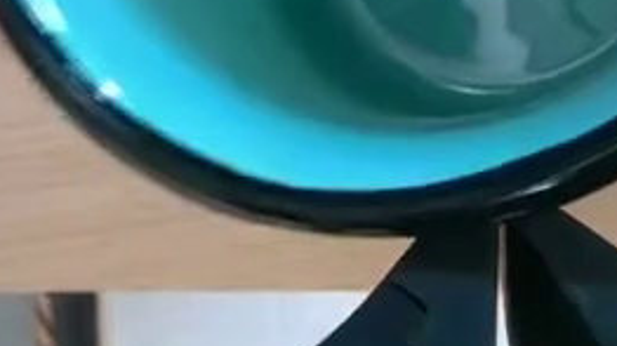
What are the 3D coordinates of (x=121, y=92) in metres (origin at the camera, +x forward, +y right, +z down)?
(0.091, -0.021, -0.009)

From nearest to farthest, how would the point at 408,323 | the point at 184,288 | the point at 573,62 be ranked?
the point at 408,323
the point at 573,62
the point at 184,288

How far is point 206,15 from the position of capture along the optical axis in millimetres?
116

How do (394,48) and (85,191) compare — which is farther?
(85,191)

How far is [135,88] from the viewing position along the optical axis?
0.305 feet

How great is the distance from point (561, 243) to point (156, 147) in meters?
0.046

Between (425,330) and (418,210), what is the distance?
0.018 metres

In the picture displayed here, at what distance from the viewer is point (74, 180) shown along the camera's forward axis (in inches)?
8.40

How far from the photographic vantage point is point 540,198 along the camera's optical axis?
3.02 inches

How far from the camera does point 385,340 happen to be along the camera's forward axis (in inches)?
2.60

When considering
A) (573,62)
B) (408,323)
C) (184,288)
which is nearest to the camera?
(408,323)

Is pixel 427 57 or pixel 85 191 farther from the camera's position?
pixel 85 191

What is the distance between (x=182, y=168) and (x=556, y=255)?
0.138 feet

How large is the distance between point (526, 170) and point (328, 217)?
2.2 centimetres

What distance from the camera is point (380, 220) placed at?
0.083 meters

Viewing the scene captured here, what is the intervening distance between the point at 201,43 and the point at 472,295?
2.25 inches

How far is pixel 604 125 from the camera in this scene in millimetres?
72

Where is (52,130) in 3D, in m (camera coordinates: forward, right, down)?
(0.215, -0.066, -0.012)

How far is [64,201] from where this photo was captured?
8.47 inches

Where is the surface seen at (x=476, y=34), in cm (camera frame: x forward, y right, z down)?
(14.1, 3.2, -2.6)

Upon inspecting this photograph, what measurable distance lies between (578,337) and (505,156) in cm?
2.0

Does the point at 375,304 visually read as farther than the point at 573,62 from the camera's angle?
No

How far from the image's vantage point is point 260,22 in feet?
0.414
